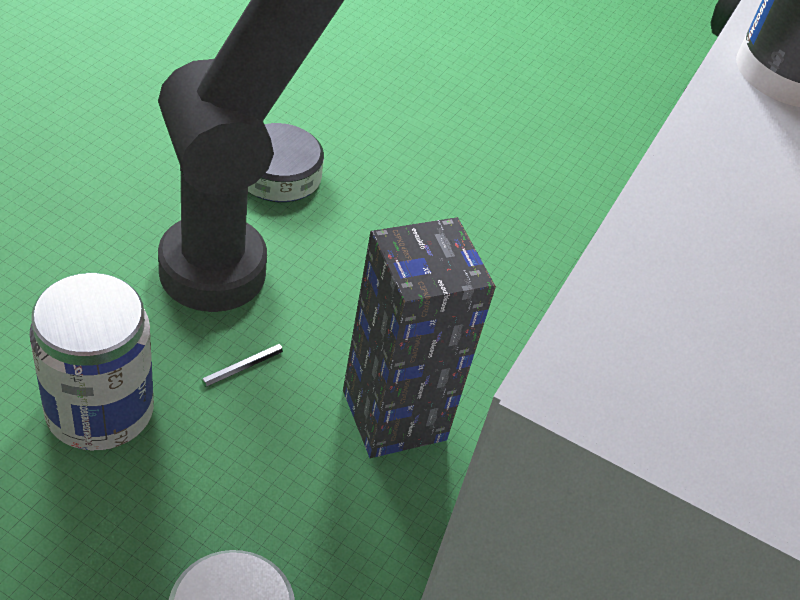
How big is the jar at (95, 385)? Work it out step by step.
Actual span ≈ 13.6 cm
Endpoints: (83, 274), (102, 449)
Span in pixels = √((102 - 83)² + (449 - 274)²) = 176 px
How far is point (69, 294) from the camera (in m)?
0.743
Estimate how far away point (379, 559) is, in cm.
77.3
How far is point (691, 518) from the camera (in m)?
0.410
